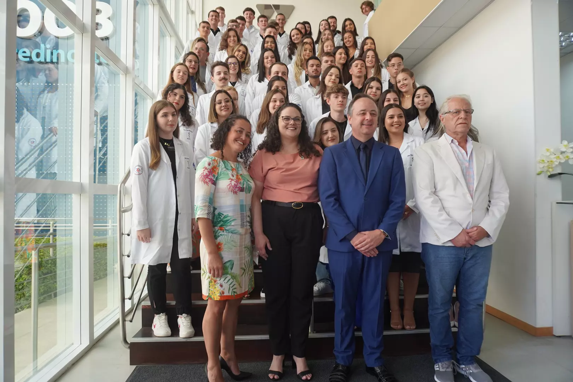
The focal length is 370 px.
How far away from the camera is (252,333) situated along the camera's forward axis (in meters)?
2.68

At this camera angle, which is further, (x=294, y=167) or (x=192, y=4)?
(x=192, y=4)

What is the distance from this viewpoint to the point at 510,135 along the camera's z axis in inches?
139

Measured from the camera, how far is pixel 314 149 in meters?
2.40

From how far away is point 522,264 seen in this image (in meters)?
3.34

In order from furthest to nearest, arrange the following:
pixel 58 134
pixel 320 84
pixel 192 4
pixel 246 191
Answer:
pixel 192 4
pixel 320 84
pixel 58 134
pixel 246 191

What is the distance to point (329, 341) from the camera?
264 cm

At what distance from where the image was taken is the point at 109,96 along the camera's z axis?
3.68 meters

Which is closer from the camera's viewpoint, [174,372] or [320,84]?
[174,372]

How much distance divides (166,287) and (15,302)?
1.00 metres

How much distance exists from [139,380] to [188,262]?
789 millimetres

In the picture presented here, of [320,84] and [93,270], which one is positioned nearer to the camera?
[93,270]

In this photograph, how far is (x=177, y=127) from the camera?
287cm

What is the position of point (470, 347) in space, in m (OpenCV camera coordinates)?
(1.20, 1.02, 2.39)

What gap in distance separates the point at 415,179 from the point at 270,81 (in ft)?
7.30

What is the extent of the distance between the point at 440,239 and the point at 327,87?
7.51 ft

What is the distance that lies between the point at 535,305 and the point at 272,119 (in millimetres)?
2774

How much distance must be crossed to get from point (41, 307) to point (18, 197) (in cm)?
81

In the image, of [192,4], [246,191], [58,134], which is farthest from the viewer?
[192,4]

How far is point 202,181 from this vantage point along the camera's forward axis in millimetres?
2078

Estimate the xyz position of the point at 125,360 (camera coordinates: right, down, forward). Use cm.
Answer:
(-116, 123, 266)

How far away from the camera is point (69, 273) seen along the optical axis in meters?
2.81

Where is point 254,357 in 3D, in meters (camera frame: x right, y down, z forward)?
(-0.23, 1.17, 2.59)
